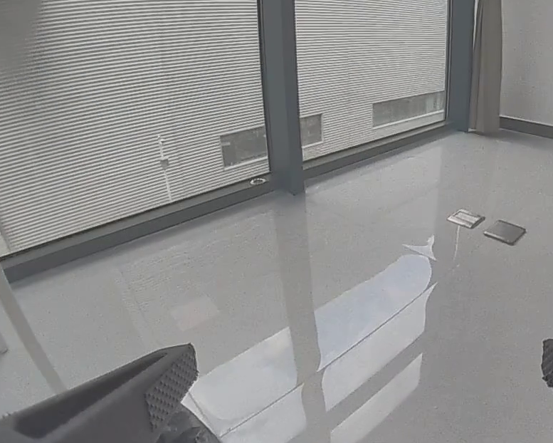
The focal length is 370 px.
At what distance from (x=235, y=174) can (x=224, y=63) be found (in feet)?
1.59

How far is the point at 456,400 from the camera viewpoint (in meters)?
0.67

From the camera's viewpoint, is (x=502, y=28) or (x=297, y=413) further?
(x=502, y=28)

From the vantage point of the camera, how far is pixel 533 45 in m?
1.87

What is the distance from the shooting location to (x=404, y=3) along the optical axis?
1.81 meters

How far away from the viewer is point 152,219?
1.42m

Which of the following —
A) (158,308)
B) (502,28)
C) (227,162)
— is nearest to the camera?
(158,308)

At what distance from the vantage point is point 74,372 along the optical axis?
0.86m

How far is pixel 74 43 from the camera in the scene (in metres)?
1.12

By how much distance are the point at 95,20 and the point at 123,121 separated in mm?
368

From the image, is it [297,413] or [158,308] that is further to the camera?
[158,308]

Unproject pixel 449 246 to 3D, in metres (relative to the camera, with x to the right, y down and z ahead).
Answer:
(0.573, 0.094, 1.150)

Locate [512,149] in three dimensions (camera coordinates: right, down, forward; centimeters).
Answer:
(146.1, -42.6, 195.0)

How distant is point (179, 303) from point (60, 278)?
0.47m

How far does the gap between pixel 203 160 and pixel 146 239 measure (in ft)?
1.28

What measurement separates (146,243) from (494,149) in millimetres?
1954

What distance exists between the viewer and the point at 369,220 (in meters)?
1.38

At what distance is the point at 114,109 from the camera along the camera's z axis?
50.44 inches

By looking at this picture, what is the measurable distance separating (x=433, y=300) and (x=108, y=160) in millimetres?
1197

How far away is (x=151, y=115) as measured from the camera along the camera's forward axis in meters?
1.36

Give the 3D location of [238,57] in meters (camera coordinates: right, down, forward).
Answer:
(-0.180, -0.671, 1.459)

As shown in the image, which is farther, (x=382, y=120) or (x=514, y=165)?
(x=382, y=120)

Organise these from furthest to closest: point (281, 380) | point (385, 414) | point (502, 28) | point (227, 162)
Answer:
1. point (502, 28)
2. point (227, 162)
3. point (281, 380)
4. point (385, 414)
